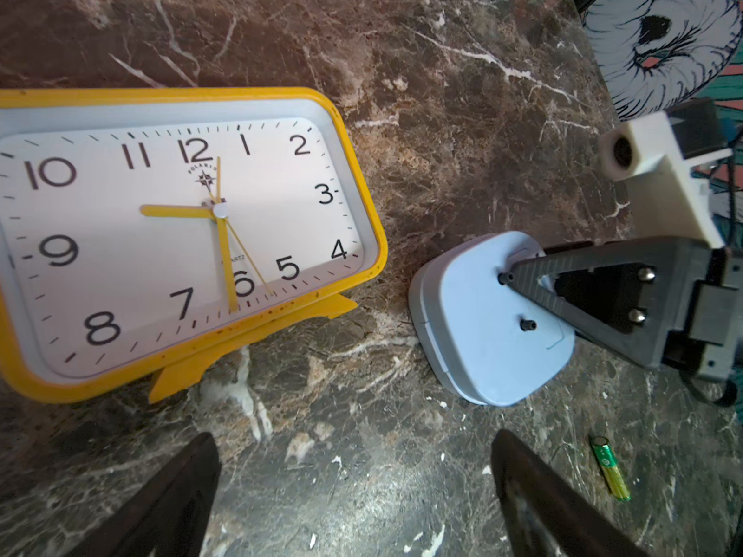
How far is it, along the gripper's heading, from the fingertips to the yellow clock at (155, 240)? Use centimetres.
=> Approx. 5.3 centimetres
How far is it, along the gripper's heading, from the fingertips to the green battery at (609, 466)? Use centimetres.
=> Approx. 10.6 centimetres
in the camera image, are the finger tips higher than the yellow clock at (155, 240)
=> No
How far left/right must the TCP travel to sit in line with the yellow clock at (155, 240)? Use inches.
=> 3.1 inches to the left
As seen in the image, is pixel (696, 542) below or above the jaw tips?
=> Below
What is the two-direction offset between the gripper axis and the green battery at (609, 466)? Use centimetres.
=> 22.2 centimetres to the right, then 17.5 centimetres down
